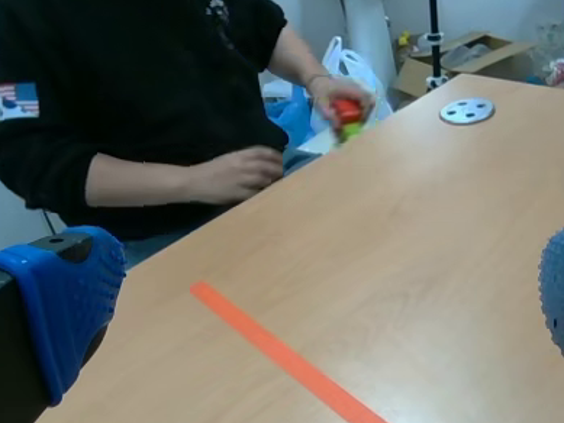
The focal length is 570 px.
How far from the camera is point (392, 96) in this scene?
250.7 cm

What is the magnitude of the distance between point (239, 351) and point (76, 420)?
0.507 feet

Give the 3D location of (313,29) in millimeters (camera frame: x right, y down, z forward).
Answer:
(144, -817, 2576)

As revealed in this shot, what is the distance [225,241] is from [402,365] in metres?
0.288

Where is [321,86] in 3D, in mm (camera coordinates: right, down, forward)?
(71, -226, 1035)

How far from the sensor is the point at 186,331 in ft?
1.846

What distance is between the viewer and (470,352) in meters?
0.463

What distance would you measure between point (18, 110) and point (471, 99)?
0.661m

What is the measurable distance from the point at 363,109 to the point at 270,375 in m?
0.627

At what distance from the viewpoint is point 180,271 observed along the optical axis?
65.0cm

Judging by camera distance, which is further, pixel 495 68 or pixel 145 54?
pixel 495 68

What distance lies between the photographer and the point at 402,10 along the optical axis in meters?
2.530

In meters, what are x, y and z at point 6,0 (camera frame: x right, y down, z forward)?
(-0.384, -0.295, 0.800)

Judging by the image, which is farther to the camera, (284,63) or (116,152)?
(284,63)

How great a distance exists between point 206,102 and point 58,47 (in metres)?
0.241

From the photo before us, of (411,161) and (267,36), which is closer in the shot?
(411,161)

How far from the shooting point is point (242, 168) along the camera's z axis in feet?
2.810

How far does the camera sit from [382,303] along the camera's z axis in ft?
1.759

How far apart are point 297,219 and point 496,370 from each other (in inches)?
12.21

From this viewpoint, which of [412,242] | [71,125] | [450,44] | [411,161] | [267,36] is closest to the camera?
[412,242]

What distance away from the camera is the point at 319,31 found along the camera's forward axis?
8.451 feet

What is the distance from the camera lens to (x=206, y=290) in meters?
0.611

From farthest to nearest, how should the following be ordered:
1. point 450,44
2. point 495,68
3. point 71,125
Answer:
point 450,44, point 495,68, point 71,125
